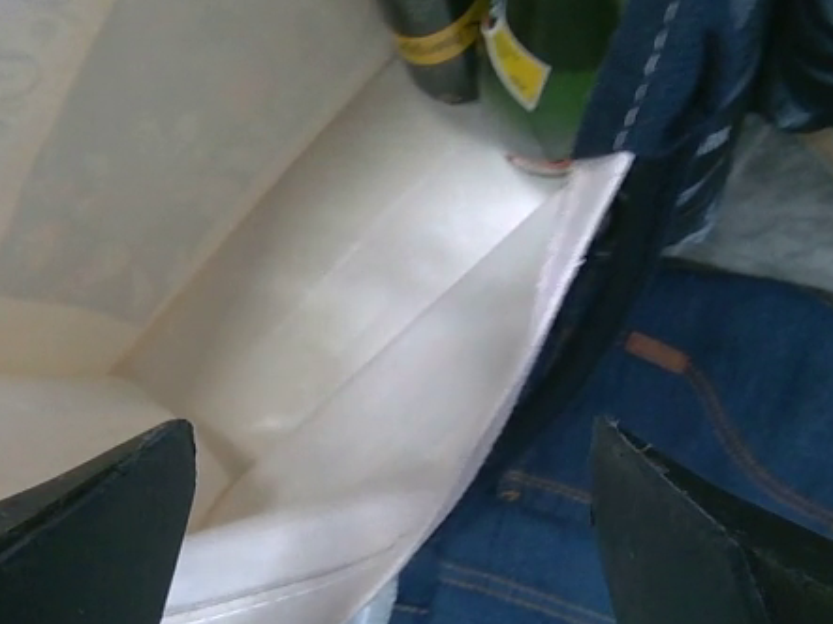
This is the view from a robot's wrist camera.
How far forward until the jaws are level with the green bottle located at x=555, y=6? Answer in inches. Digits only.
6.7

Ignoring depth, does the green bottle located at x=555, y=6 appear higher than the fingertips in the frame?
yes

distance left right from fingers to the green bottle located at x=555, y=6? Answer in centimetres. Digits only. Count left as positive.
-5.3

